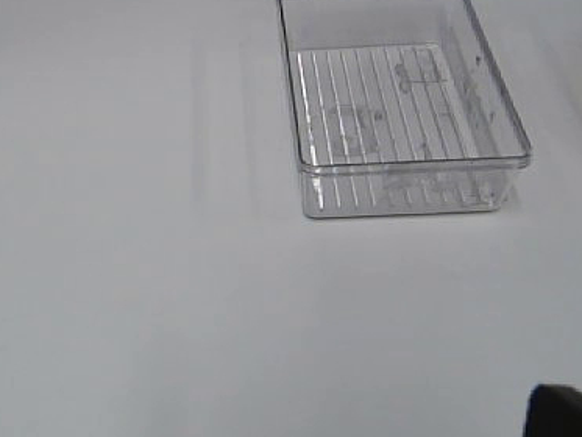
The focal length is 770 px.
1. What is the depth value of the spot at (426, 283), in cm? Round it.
45 cm
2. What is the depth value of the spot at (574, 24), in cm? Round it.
63 cm
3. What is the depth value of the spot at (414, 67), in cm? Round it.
59 cm
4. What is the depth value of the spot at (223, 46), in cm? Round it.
60 cm
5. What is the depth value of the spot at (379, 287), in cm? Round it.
45 cm
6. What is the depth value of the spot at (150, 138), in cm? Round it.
53 cm
